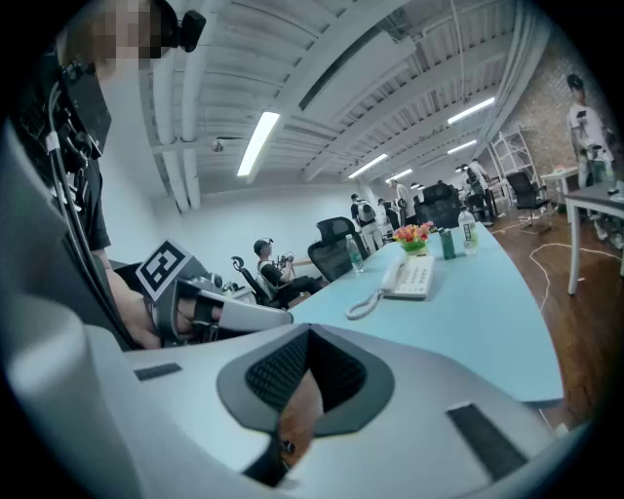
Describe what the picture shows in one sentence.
A fisheye view from a gripper shows a light blue table with a white corded telephone, colourful flowers and bottles on it, in a large room with office chairs and several people in the background.
Of the two, the spot at pixel x=235, y=241 and the telephone @ x=409, y=277, which one is farther back?
the spot at pixel x=235, y=241
How far is the spot at pixel x=282, y=176 from me, looking through this camera?
11.1 feet
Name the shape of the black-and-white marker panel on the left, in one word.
Square
distance camera the spot at pixel x=294, y=249
10.6 feet
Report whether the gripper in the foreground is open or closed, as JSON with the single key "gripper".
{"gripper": "closed"}
